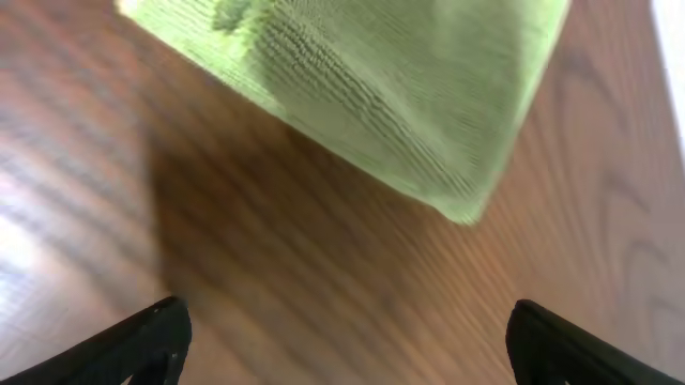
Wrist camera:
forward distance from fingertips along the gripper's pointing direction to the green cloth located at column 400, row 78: 3 in
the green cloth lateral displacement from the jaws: Right: 1 in
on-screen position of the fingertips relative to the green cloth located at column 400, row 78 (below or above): Below
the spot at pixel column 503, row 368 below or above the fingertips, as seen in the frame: Below
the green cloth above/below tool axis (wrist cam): Up: 2 in
